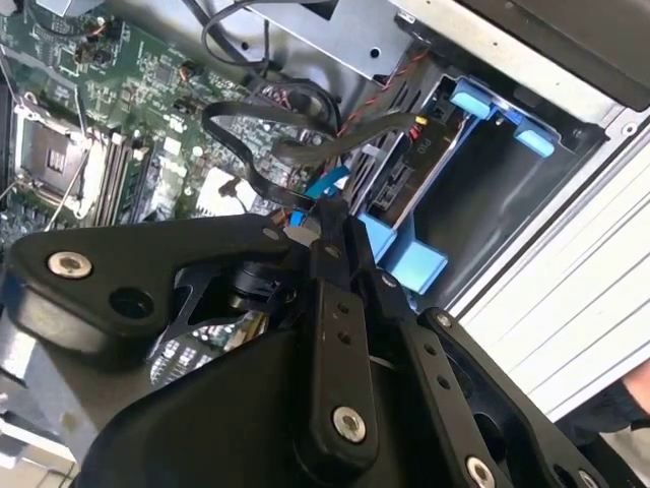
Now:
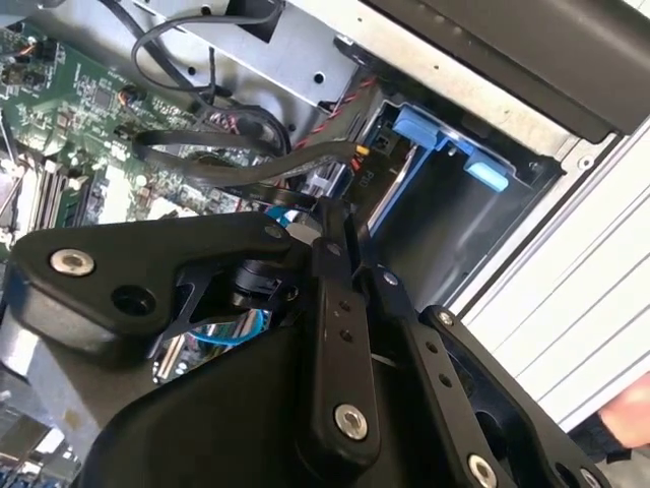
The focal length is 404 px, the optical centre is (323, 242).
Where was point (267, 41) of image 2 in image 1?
[328, 18]
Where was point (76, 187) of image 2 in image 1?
[139, 157]
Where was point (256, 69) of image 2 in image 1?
[316, 46]
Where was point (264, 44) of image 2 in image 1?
[325, 21]
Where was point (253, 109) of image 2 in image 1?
[303, 82]
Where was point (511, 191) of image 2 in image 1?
[555, 157]
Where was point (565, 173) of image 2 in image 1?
[608, 139]
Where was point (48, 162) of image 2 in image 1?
[114, 134]
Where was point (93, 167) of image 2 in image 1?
[153, 138]
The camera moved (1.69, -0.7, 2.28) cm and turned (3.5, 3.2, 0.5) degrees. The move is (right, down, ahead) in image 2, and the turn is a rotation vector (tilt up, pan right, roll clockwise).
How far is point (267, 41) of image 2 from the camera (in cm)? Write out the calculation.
In image 1: (328, 18)
Lens distortion: small
With the camera's turn undone = (328, 18) rotated by (-3.5, -3.2, -0.5) degrees = (304, 49)
Shift in x = 304 − 267 = 37 px
Pixels from centre = 304 − 323 = -19 px
Depth = (focal length × move right − pixels from centre × move ahead) / shift = (404 × 1.69 − (-19) × 2.28) / 37 = (682.76 − (-43.32)) / 37 = 726.08 / 37 = 19.6 cm
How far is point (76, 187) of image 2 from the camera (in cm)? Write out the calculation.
In image 1: (139, 157)
Lens distortion: small
With the camera's turn undone = (139, 157) rotated by (-3.5, -3.2, -0.5) degrees = (113, 182)
Shift in x = 113 − 76 = 37 px
Pixels from centre = 113 − 323 = -210 px
Depth = (focal length × move right − pixels from centre × move ahead) / shift = (404 × 1.69 − (-210) × 2.28) / 37 = (682.76 − (-478.8)) / 37 = 1161.56 / 37 = 31.4 cm
